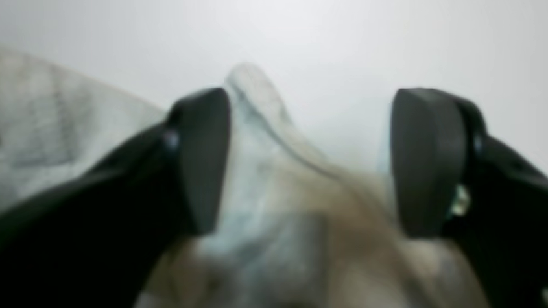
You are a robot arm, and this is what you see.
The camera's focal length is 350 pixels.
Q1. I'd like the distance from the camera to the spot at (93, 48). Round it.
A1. Relative to the camera, the spot at (93, 48) sits at a depth of 14 centimetres.

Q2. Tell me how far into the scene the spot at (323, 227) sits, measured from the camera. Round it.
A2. From the lens, the spot at (323, 227) is about 11 centimetres away.

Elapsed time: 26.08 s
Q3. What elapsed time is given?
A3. The elapsed time given is 26.08 seconds.

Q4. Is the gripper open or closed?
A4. The gripper is open, with a clear gap between its two fingers.

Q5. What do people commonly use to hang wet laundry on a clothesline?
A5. Clothespins

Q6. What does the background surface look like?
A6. A plain, pale whitish surface

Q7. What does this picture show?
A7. A blurry close-up shows two dark gripper fingers held apart over a rumpled greyish-beige cloth, with a plain pale surface behind it.

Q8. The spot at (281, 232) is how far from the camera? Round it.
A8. The spot at (281, 232) has a depth from the camera of 12 centimetres.

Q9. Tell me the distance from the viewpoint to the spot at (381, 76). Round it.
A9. The spot at (381, 76) has a depth from the camera of 12 centimetres.

